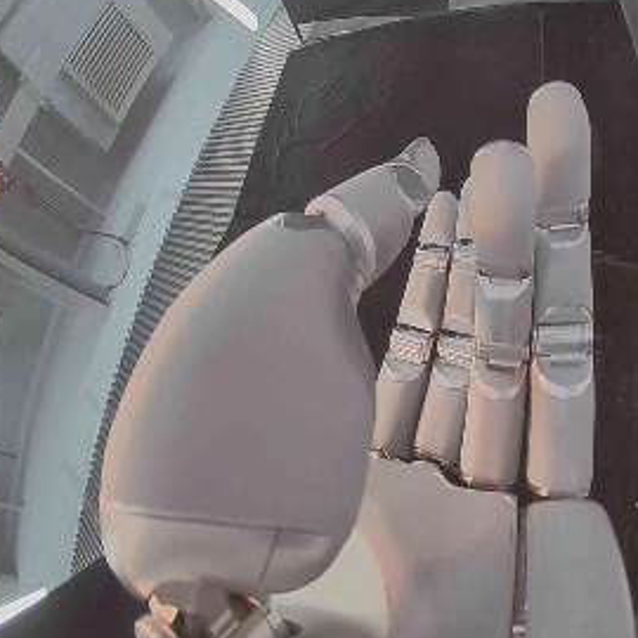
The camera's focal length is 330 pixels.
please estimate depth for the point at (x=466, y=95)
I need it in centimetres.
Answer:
Roughly 77.1 cm from the viewpoint.
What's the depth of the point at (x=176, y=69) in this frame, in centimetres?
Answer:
Estimated at 166.2 cm.
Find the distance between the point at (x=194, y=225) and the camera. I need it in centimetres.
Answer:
Its depth is about 127.1 cm.
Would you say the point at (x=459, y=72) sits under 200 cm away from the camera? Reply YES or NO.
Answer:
YES.
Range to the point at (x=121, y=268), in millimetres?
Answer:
1396 mm, roughly.
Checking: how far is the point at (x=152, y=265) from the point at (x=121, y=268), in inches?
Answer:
Roughly 9.4 in.
